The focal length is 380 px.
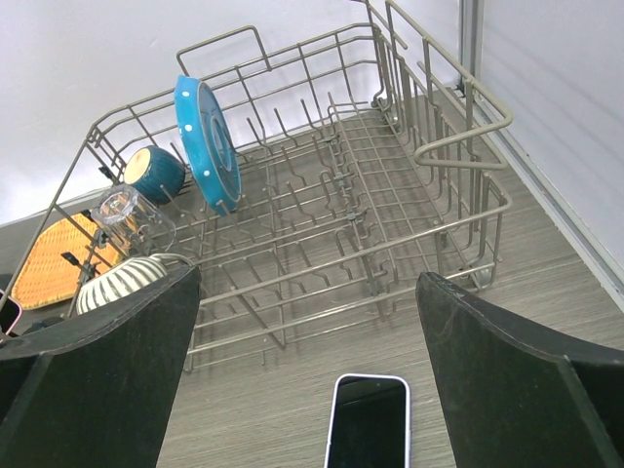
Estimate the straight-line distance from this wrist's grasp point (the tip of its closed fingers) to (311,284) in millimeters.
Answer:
343

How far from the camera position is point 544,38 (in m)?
0.47

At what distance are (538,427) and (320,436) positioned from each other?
0.35 metres

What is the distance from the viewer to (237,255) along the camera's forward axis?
558 mm

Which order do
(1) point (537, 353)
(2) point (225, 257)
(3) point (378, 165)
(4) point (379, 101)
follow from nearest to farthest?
(1) point (537, 353), (2) point (225, 257), (3) point (378, 165), (4) point (379, 101)

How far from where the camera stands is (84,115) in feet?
2.25

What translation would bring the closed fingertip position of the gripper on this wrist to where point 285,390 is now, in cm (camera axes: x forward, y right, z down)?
(26.4, -2.8, 15.2)

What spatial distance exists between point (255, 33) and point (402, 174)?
320mm

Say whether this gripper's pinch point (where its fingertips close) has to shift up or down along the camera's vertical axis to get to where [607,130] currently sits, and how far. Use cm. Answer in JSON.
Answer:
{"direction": "up", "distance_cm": 12.9}

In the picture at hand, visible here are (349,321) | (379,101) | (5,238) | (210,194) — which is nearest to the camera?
(349,321)

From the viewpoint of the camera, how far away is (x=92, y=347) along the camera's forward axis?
7.9 cm

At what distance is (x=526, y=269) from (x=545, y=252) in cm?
3.4

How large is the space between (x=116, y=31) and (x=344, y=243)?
0.49 meters

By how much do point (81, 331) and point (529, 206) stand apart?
51.4cm

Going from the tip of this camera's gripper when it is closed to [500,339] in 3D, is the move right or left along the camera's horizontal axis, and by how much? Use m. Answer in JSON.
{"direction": "right", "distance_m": 0.043}

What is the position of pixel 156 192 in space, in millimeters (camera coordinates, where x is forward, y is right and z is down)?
(567, -234, -61)

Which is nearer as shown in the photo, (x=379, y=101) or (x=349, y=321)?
(x=349, y=321)

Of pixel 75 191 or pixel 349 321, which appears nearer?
pixel 349 321

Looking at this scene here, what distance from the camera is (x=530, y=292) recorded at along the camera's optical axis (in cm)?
40.9

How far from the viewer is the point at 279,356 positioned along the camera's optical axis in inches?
17.37

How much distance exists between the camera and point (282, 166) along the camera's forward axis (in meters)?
0.66

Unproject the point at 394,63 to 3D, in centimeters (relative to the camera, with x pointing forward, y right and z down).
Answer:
(57.2, 12.2, -25.6)

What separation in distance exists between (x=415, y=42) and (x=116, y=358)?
71.2cm

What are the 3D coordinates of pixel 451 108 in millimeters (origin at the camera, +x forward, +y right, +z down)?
(646, 235, -212)

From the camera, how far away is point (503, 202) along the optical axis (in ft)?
0.96

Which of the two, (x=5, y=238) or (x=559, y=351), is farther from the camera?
(x=5, y=238)

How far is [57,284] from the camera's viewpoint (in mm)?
615
